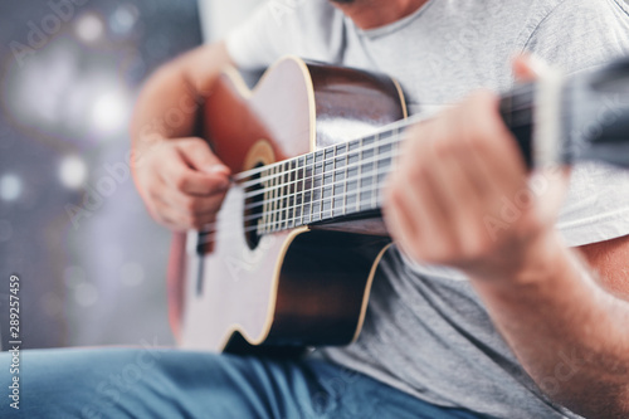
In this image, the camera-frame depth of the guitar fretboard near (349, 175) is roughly 82.5 centimeters.
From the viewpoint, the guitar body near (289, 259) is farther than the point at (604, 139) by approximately 37.8 centimeters.
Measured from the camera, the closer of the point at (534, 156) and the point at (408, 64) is the point at (534, 156).
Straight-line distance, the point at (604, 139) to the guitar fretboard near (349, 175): 27.5 centimeters.
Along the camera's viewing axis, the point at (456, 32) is 95.9 centimeters out.
